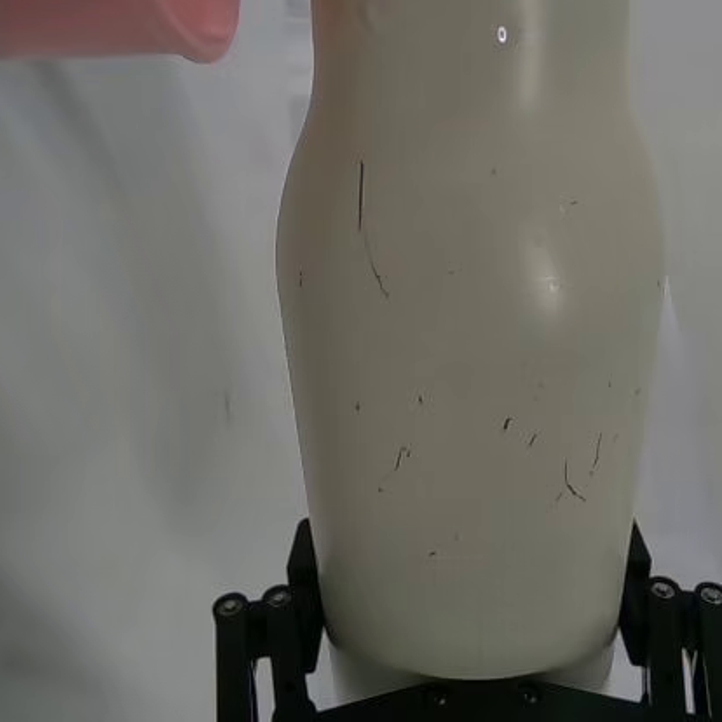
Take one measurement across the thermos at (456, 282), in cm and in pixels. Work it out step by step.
Physical size ≈ 6.5 cm
Endpoints: (278, 282), (665, 282)
Size in the image = 665 − 278 = 387 px
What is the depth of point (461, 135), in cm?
9.4
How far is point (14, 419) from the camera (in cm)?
18.2
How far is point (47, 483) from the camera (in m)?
0.193
